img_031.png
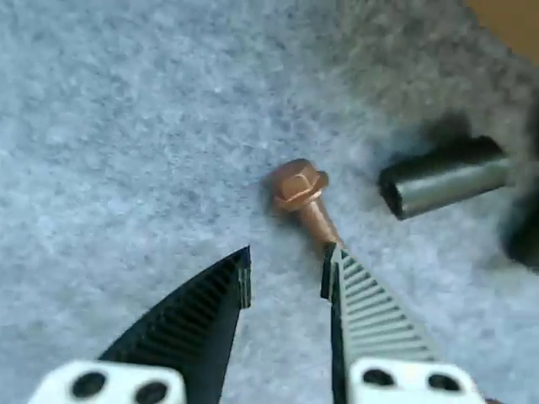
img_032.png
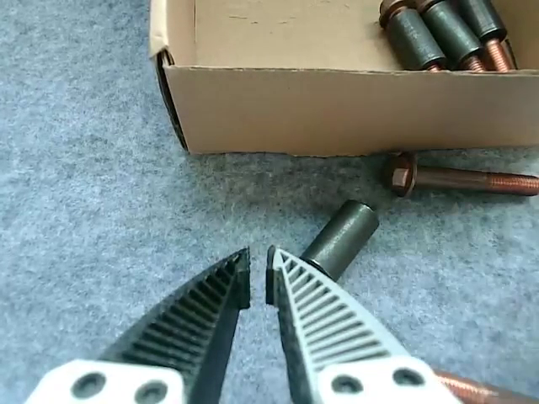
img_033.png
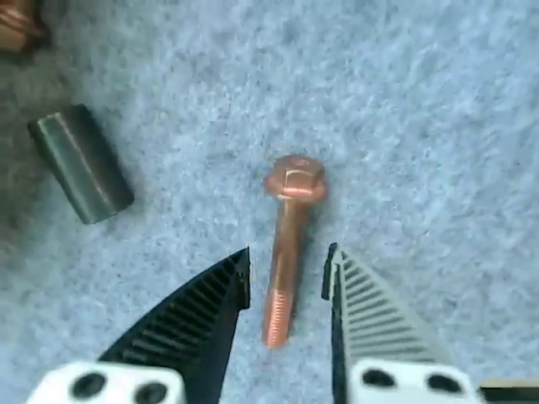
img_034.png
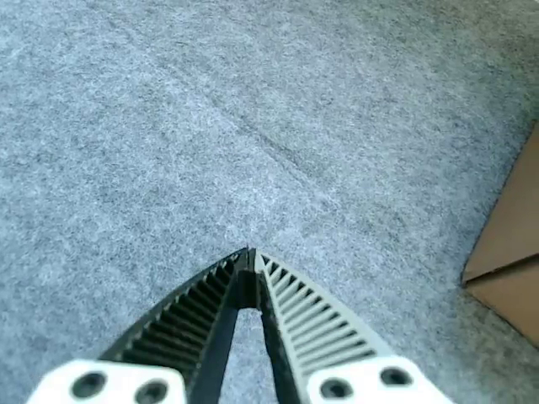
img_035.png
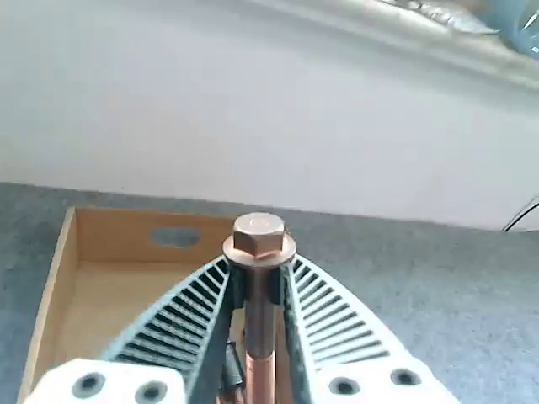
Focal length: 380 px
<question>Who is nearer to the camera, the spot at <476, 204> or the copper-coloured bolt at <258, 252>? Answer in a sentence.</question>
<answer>In this photo, of the spot at <476, 204> and the copper-coloured bolt at <258, 252>, the one closer to the camera is the copper-coloured bolt at <258, 252>.</answer>
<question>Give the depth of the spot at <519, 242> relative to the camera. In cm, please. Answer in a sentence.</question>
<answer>From the viewpoint of this photo, the spot at <519, 242> is 66.5 cm away.</answer>
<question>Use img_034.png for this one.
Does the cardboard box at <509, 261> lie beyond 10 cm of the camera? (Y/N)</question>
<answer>Y</answer>
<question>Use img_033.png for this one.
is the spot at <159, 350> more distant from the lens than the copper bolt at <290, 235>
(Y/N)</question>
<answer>N</answer>
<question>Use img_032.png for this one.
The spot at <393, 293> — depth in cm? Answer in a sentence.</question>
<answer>The range from the camera to the spot at <393, 293> is 15.8 cm.</answer>
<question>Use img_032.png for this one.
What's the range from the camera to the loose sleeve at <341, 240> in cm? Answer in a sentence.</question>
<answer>The loose sleeve at <341, 240> appears at a camera distance of 14.9 cm.</answer>
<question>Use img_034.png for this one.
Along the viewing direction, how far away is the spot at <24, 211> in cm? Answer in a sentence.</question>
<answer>From where the picture was taken, the spot at <24, 211> is about 15.2 cm away.</answer>
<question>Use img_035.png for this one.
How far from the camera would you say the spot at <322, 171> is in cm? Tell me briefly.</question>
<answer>The depth of the spot at <322, 171> is 49.2 cm.</answer>
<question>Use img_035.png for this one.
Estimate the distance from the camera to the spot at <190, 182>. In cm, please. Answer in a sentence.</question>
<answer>The image puts the spot at <190, 182> at a depth of 46.3 cm.</answer>
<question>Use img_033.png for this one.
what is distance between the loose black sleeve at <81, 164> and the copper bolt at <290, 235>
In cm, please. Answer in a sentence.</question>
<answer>Measured in 3D, the distance from the loose black sleeve at <81, 164> to the copper bolt at <290, 235> is 6.8 cm.</answer>
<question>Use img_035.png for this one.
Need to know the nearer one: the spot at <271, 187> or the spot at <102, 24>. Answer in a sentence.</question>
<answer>Of the spot at <102, 24> and the spot at <271, 187>, the one nearer the lens is the spot at <102, 24>.</answer>
